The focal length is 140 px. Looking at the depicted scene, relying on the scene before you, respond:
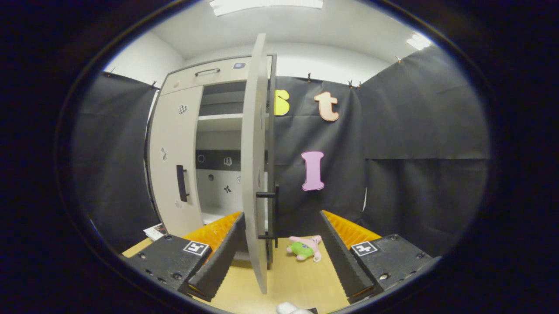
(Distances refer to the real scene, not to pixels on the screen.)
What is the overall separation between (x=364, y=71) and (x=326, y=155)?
128.3 centimetres

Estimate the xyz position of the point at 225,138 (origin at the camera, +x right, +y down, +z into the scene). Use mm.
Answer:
(-294, -134, 704)

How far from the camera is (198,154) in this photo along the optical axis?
2.393ft

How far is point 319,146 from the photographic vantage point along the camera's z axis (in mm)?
978

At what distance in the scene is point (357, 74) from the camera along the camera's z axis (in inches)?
41.24

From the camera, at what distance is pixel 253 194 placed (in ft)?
0.578

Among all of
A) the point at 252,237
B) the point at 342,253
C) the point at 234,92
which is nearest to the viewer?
the point at 342,253

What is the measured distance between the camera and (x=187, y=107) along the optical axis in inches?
15.80

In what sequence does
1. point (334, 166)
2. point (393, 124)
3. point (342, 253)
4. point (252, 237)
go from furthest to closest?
1. point (334, 166)
2. point (393, 124)
3. point (252, 237)
4. point (342, 253)

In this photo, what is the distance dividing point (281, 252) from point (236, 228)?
0.811 metres

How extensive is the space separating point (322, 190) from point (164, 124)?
1.057 metres

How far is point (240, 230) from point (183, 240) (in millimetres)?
77

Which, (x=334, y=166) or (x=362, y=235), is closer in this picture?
(x=362, y=235)

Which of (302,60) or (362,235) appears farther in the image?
(302,60)

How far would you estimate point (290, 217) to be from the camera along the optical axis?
0.974 meters

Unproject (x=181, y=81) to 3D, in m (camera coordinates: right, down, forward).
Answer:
(-0.434, -0.393, 0.396)

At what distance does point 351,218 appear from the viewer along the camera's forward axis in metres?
0.980

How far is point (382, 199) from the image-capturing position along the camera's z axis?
78.2cm

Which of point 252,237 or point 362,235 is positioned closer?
point 362,235

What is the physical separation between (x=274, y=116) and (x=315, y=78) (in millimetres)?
961

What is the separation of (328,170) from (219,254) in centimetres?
99.6

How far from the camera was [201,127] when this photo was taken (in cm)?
53.9

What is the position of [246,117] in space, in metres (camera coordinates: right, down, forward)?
(-0.044, -0.063, 0.169)
